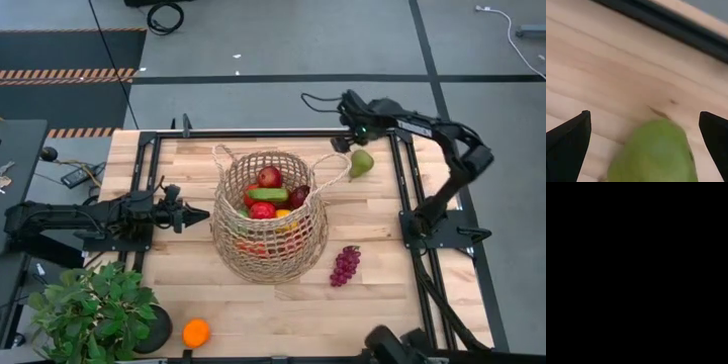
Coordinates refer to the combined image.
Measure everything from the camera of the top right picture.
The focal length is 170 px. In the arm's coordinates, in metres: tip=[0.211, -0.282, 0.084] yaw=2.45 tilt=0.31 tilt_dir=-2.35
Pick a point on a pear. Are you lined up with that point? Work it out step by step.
Pear: pixel (654, 151)
Going straight down, the gripper lands at: (638, 100)
Offset right in the image: about 0.015 m
Offset up in the image: about -0.048 m
Image right, in the arm's axes = (cos(yaw), sin(yaw)) = (cos(2.45), sin(2.45)) = (-0.770, 0.638)
Image up, in the arm's axes = (-sin(yaw), cos(yaw)) = (-0.638, -0.770)
Move = offset right * image right + offset up * image up = 0.015 * (-0.770, 0.638) + (-0.048) * (-0.638, -0.770) = (0.019, 0.047) m
Goal = tip + move = (0.211, -0.282) + (0.019, 0.047) = (0.230, -0.235) m
Distance to move = sqrt(0.019^2 + 0.047^2) = 0.051 m
Lined up (within 0.02 m)? 0.051 >= 0.02, so no
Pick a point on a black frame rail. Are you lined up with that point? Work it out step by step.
Black frame rail: pixel (686, 31)
Going straight down, the gripper lands at: (638, 100)
Offset right in the image: about 0.048 m
Offset up in the image: about 0.074 m
Image right, in the arm's axes = (cos(yaw), sin(yaw)) = (cos(2.45), sin(2.45)) = (-0.770, 0.638)
Image up, in the arm's axes = (-sin(yaw), cos(yaw)) = (-0.638, -0.770)
Move = offset right * image right + offset up * image up = 0.048 * (-0.770, 0.638) + 0.074 * (-0.638, -0.770) = (-0.084, -0.026) m
Goal = tip + move = (0.211, -0.282) + (-0.084, -0.026) = (0.127, -0.308) m
Distance to move = sqrt((-0.084)^2 + (-0.026)^2) = 0.088 m
Lined up (within 0.02 m)? 0.088 >= 0.02, so no
